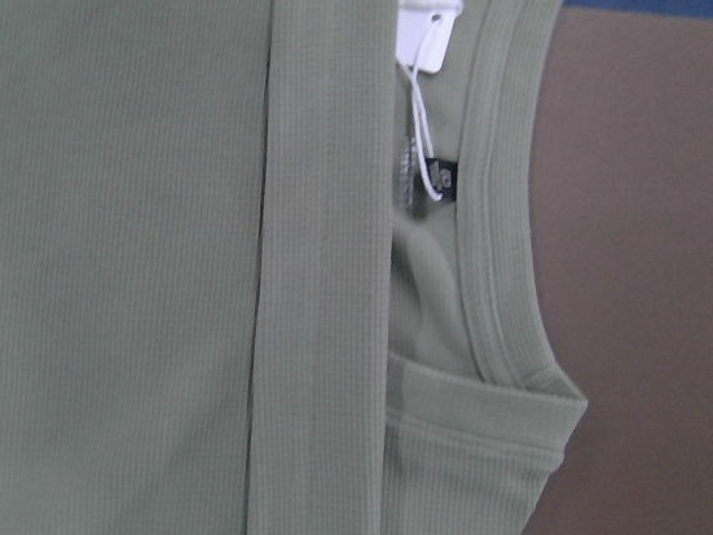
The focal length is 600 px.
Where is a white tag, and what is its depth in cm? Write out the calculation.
Position in the image: (416, 22)
Edges: (397, 25), (448, 42)
Size in the image = sqrt((448 - 397)^2 + (42 - 25)^2) = 54 px
Actual size ≈ 1.9 cm
Depth = focal length * actual size / size in the image = 600 * 1.9 / 54 = 21.1 cm
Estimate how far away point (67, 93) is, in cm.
21.0
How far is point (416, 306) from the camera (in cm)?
21.4
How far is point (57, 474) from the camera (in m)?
0.207
